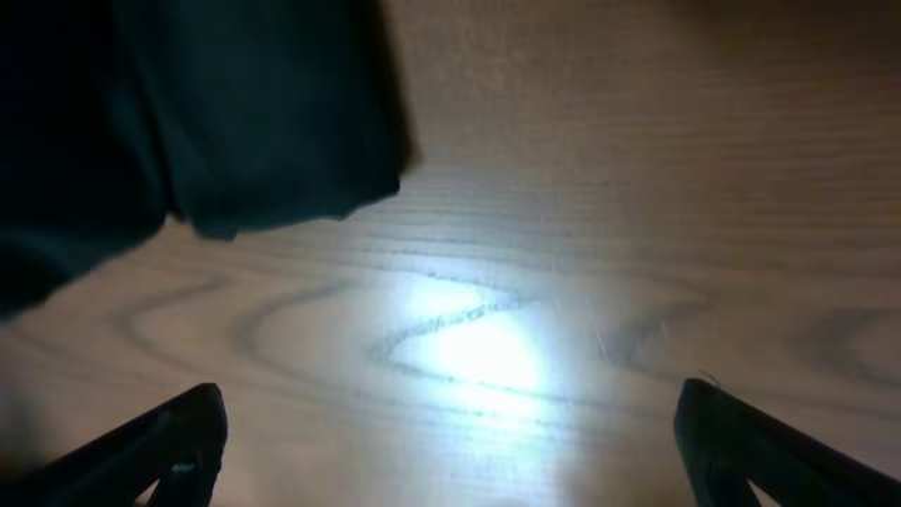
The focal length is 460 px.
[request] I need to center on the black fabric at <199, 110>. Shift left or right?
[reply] left
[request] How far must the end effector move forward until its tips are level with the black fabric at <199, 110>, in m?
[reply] 0.164
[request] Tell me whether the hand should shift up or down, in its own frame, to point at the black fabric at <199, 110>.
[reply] up
